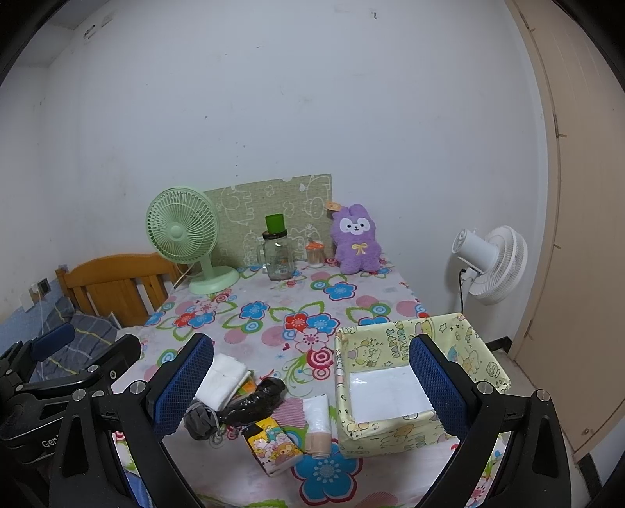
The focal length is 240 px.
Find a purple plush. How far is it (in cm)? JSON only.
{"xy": [352, 230], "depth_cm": 69.9}
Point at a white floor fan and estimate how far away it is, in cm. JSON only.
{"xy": [495, 258], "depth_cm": 62.7}
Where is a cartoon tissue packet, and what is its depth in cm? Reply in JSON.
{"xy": [274, 450], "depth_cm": 22.7}
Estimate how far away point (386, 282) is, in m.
0.63
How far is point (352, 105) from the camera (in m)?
0.64
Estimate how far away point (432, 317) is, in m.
0.31
